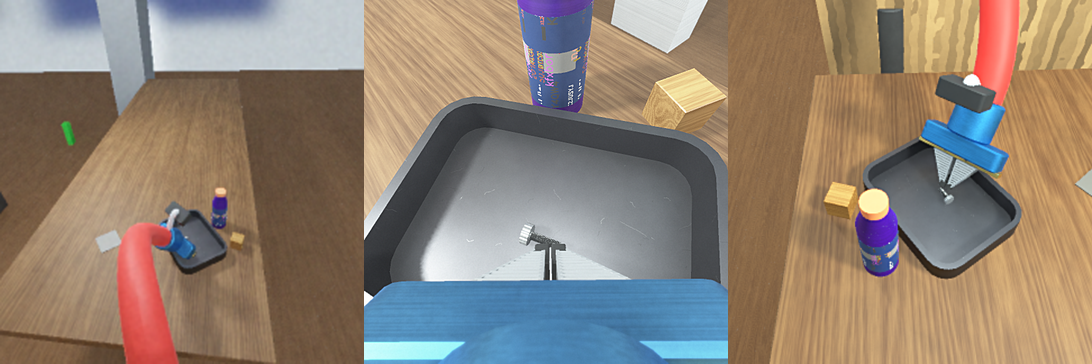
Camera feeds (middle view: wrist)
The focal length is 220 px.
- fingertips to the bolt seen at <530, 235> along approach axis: 0.9 centimeters
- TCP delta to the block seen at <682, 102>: Right 9.3 centimeters, up 9.2 centimeters, forward 4.3 centimeters
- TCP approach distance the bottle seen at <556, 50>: 3.6 centimeters
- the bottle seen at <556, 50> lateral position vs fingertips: Right 0.4 centimeters
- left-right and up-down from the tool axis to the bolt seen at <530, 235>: Left 1.2 centimeters, up 0.7 centimeters
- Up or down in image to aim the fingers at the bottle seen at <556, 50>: Up
